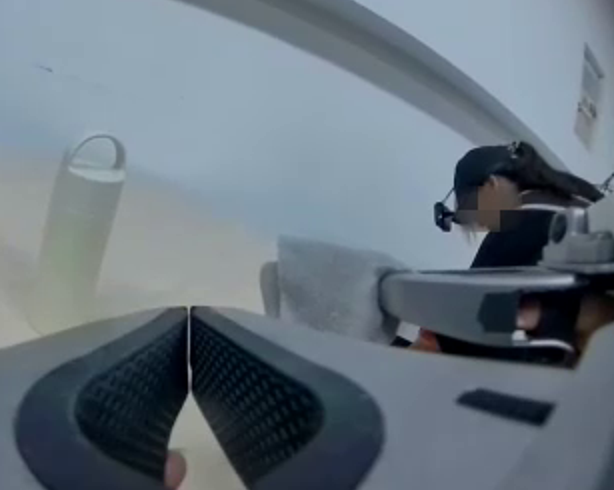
1. Please tell me the depth of the cloth at column 339, row 287 as seen from the camera. I need it in inches. Reply in plain English.
The camera depth at the cloth at column 339, row 287 is 8.0 inches.
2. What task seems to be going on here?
It isn't certain, but a gripper seems to be used to handle a grey cloth-like item.
3. how far between the cloth at column 339, row 287 and the drink container at column 87, row 215
I need it in inches. Reply in plain English.
A string stretched from the cloth at column 339, row 287 to the drink container at column 87, row 215 would measure 7.6 inches.
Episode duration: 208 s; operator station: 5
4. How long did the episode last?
The episode lasted 208 s.
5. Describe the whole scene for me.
The view looks past a gripper with dark textured pads toward a pale, hazy surface. A bottle with a loop handle stands on the left, and a grey, fabric-like item is near the middle. On the right is a person in dark clothes and a cap, with the face blurred out, beside another piece of equipment.
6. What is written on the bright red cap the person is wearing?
The cap is black rather than bright red, and no writing can be made out on it.
7. Does the point at column 435, row 11 appear deeper in the image than the drink container at column 87, row 215?
yes
